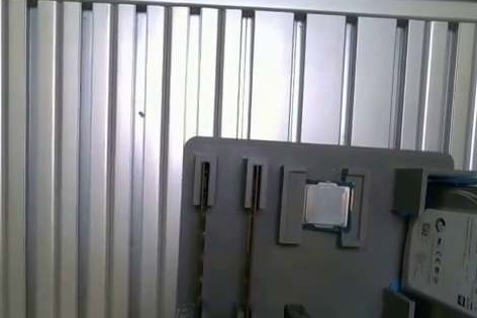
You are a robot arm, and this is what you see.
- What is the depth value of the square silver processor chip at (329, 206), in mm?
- Its depth is about 292 mm.
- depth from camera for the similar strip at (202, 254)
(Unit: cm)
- 29.8 cm or so.
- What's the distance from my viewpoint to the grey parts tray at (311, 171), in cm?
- Maybe 29.7 cm.
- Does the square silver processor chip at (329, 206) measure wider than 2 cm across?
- yes
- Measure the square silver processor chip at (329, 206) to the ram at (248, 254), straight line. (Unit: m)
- Around 0.070 m, point to point.
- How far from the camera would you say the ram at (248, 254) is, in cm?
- It's about 29.9 cm away.
